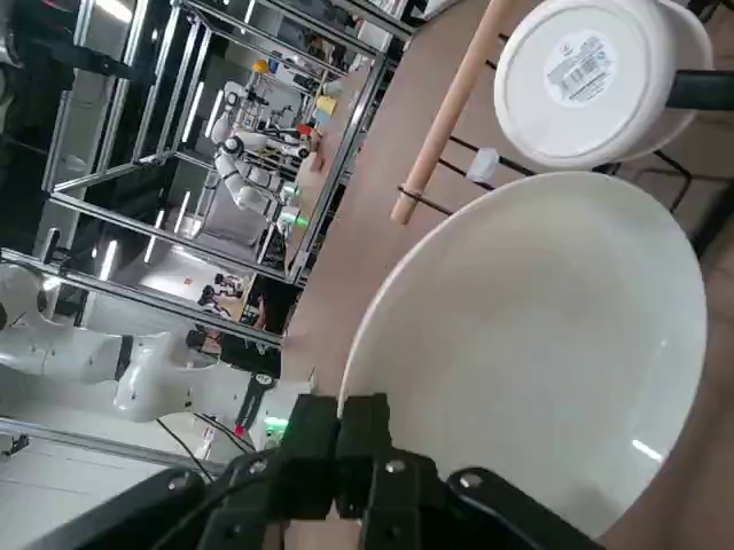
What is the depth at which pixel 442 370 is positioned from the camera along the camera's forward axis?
17.7 cm

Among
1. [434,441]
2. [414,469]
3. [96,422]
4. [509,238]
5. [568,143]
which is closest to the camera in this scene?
[414,469]

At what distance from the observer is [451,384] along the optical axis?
18.2cm

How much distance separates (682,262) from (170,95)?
181.72 inches

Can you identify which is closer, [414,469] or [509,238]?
[414,469]

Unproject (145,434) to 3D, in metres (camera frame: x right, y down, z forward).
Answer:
(-2.508, 1.728, 4.898)

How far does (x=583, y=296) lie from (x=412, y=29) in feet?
4.725

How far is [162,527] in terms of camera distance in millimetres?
89

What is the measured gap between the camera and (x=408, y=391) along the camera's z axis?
0.170 m

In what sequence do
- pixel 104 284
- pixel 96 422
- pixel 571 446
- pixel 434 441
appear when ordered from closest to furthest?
pixel 434 441, pixel 571 446, pixel 104 284, pixel 96 422

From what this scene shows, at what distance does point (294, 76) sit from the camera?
457.3cm

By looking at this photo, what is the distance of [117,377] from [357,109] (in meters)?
1.556

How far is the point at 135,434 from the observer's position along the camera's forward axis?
4865 mm

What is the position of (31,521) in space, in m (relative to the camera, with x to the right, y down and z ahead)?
(-3.183, 2.278, 4.145)

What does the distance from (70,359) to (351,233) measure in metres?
0.710

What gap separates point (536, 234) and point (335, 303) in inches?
38.75

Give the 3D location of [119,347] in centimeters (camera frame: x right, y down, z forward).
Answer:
(-52.0, 14.1, 91.3)

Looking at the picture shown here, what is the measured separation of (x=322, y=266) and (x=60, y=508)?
4.619 metres

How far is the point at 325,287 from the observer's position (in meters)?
1.307

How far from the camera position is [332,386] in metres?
0.909

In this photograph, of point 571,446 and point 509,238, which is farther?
point 571,446

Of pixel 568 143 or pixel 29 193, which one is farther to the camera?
pixel 29 193

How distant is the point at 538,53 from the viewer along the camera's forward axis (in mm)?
226
